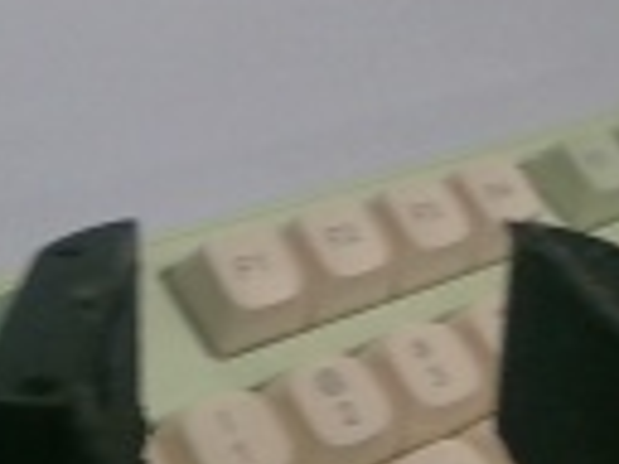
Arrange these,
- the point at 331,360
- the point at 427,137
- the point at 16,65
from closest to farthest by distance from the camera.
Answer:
the point at 331,360 < the point at 16,65 < the point at 427,137

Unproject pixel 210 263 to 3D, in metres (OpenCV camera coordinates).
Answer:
(-0.016, 0.005, 0.166)

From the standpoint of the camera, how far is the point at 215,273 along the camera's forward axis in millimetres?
166

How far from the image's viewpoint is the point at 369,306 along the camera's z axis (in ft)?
0.596

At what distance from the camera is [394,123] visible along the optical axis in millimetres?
278

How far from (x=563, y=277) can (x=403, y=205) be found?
94 mm

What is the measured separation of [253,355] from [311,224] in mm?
26

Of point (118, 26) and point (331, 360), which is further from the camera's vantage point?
point (118, 26)

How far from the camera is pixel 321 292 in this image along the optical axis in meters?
0.174

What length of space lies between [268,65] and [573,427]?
0.667 ft

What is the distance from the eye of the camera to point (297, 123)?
267mm

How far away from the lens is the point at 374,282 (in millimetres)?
179

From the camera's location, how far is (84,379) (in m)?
0.078

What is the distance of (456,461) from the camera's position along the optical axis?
0.159m

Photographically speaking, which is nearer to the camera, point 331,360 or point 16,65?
point 331,360

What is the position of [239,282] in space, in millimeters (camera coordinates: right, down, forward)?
(-11, 8, 166)

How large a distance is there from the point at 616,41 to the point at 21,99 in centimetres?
19.1

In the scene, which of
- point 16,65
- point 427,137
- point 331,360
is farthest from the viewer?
point 427,137

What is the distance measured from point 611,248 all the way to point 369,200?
0.300 ft

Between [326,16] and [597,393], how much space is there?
23.4cm

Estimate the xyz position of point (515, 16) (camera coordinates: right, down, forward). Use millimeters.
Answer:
(62, -66, 337)

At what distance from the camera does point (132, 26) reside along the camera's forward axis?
0.282m
